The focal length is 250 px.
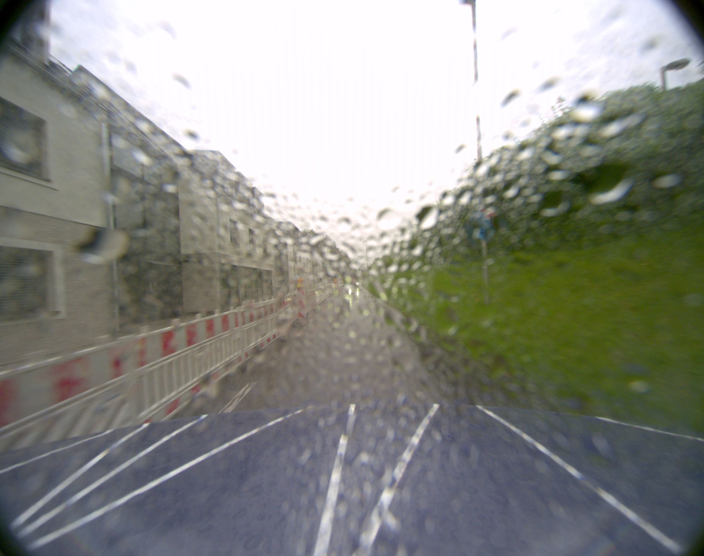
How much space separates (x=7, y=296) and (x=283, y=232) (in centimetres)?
2431

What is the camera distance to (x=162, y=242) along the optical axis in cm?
1088

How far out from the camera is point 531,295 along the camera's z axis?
584 centimetres

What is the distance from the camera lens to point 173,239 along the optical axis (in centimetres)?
1190

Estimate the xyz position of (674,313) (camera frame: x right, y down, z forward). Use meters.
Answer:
(4.21, 0.43, 3.25)

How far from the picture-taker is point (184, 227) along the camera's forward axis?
11939 mm

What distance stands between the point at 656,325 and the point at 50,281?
35.3ft

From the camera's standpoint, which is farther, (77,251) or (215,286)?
(215,286)

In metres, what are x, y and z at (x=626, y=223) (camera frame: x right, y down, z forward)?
(6.02, -1.26, 5.45)

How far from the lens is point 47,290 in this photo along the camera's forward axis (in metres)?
5.35

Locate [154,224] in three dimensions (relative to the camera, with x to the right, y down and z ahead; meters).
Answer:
(-9.64, -2.70, 11.97)

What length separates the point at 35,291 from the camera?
17.1 feet

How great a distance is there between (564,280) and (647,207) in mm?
2160

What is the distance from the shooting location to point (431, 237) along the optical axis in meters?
17.5

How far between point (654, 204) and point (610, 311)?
121 inches

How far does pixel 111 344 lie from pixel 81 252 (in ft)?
7.84

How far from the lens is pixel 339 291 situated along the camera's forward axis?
30.0 metres

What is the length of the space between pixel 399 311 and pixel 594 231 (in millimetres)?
6989

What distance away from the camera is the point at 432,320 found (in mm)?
7291

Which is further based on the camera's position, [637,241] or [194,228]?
[194,228]

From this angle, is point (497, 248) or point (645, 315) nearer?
point (645, 315)

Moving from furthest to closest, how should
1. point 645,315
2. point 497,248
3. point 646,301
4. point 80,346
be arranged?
point 497,248, point 80,346, point 646,301, point 645,315

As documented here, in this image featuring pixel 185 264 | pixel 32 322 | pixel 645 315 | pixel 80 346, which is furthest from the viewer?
pixel 185 264
